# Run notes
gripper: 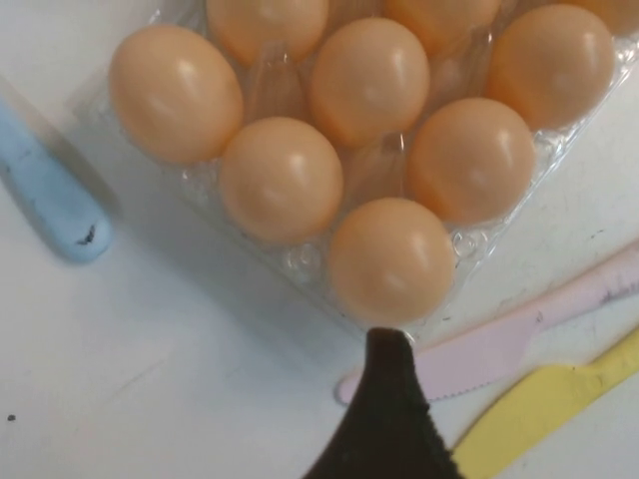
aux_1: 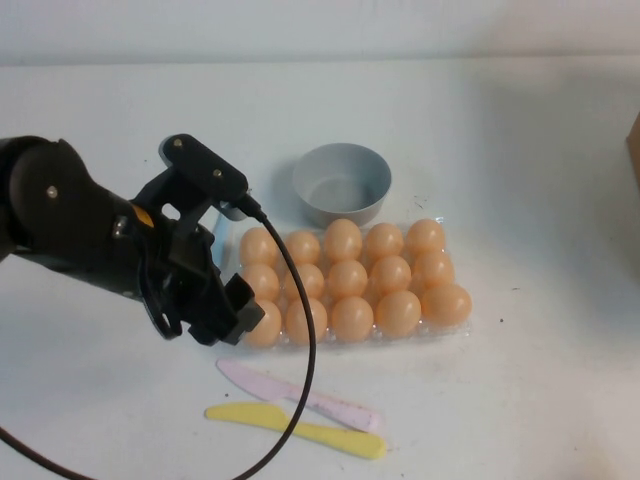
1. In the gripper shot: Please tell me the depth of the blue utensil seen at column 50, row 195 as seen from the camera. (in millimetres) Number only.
250
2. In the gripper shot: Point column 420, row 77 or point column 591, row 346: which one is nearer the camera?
point column 420, row 77
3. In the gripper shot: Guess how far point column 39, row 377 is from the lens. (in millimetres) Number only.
248
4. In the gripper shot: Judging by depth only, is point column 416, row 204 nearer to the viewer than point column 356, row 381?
Yep
